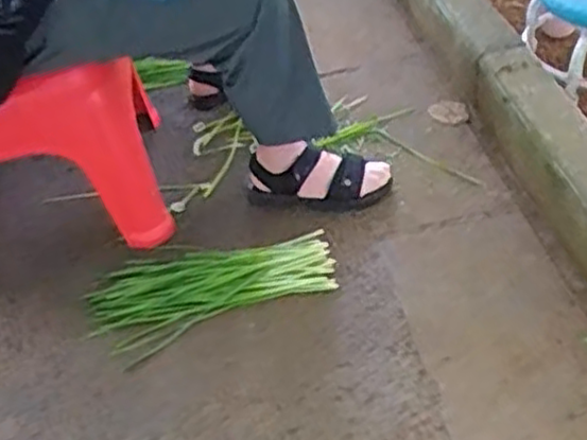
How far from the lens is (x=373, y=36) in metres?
1.569

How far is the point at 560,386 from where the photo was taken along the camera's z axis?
3.095ft

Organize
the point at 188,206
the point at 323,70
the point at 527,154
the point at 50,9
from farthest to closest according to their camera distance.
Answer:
the point at 323,70
the point at 188,206
the point at 527,154
the point at 50,9

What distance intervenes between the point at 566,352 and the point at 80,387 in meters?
0.640

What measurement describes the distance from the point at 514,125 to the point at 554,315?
1.012ft

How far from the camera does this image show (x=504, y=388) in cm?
94.9

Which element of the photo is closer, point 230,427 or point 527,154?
point 230,427

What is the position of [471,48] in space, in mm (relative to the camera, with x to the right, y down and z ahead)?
(310, -299, 1306)

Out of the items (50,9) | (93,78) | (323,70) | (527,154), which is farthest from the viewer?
(323,70)

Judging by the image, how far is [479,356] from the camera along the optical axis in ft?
3.247

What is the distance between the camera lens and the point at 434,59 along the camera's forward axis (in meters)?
1.450

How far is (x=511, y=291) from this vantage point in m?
1.063

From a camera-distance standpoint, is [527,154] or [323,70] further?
[323,70]

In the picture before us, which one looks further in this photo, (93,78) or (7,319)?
(7,319)

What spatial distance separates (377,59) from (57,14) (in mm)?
752

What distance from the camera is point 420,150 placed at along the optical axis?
130.7cm

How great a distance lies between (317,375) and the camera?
0.988 meters

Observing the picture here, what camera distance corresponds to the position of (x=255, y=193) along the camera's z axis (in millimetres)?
1242

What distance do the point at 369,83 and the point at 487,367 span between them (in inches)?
25.91

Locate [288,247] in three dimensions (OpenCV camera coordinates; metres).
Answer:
(-0.008, 0.040, 1.121)

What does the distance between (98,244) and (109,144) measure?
0.779 ft

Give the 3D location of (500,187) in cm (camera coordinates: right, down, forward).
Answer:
(33.5, -5.4, 122.8)

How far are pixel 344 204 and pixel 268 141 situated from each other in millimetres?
167
